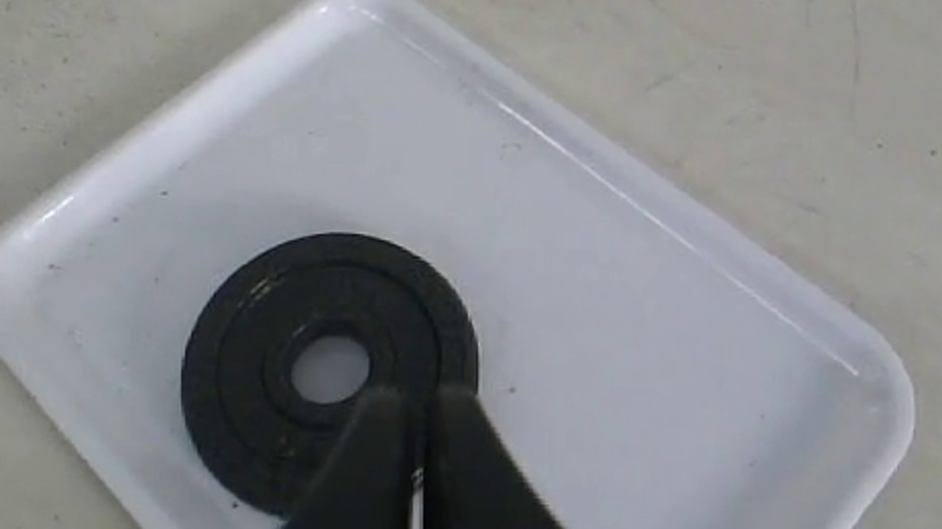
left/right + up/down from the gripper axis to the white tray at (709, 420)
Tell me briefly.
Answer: It's 8.8 centimeters right and 10.3 centimeters down.
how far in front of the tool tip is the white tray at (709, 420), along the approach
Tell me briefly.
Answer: That'd be 16.6 centimeters.
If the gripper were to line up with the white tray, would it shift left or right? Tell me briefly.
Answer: I'd say right.
